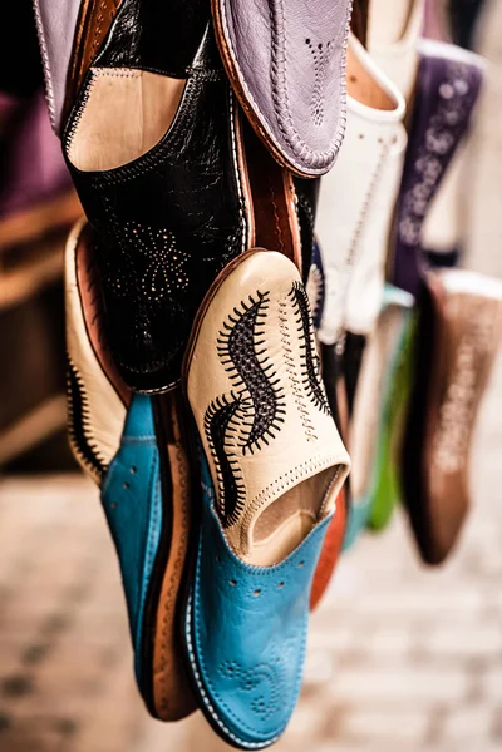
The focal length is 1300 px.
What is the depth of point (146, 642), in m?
0.80
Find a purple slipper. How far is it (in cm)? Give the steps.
Pixel: (433, 146)
Edges: (398, 286), (453, 45)
Apparent size = sqrt((453 - 398)^2 + (286 - 45)^2) = 247 px
Actual size: about 18.6 cm
Depth = focal length * actual size / apparent size = 1300 * 18.6 / 247 = 97.9 cm
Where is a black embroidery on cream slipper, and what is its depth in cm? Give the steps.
Pixel: (245, 401)
Edges: (227, 527), (257, 291)
Apparent size = sqrt((257 - 227)^2 + (527 - 291)^2) = 238 px
Actual size: about 13.1 cm
Depth = focal length * actual size / apparent size = 1300 * 13.1 / 238 = 71.6 cm
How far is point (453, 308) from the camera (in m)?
1.08
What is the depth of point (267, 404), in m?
0.71
